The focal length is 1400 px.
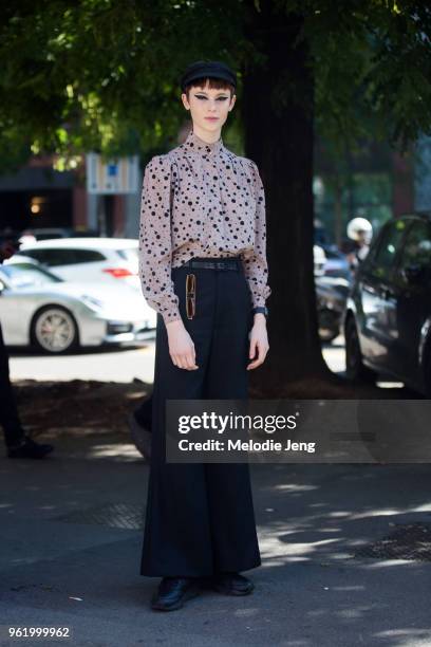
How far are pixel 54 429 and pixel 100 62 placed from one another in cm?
296

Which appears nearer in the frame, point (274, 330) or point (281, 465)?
point (281, 465)

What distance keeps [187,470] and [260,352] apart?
1.76ft

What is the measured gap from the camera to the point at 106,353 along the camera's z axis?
18.5 metres

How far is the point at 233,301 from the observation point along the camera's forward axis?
5.42 m

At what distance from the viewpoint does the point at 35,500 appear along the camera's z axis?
7766mm

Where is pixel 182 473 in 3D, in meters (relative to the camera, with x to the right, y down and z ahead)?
(-0.13, 0.58, 5.40)

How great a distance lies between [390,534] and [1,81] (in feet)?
19.3

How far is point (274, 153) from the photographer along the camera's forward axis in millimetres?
11078

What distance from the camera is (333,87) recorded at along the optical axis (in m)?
11.2

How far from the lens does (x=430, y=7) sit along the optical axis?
370 inches

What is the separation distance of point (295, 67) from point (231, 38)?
1076 mm

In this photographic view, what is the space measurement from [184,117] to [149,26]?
12.0ft

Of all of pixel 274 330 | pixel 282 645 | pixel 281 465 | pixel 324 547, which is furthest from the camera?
pixel 274 330

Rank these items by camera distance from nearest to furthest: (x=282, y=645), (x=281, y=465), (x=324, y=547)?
(x=282, y=645) → (x=324, y=547) → (x=281, y=465)

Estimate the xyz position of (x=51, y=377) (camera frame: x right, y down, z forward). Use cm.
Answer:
(-180, 60, 1539)

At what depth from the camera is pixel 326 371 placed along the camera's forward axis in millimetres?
11188

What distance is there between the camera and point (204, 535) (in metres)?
5.43

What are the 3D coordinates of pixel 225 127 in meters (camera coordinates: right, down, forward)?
(0.09, -1.79, 12.83)

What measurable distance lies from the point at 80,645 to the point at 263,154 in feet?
22.1

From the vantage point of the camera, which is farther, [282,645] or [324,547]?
[324,547]

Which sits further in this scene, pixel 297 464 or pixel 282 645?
pixel 297 464

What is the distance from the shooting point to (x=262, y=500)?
771 centimetres
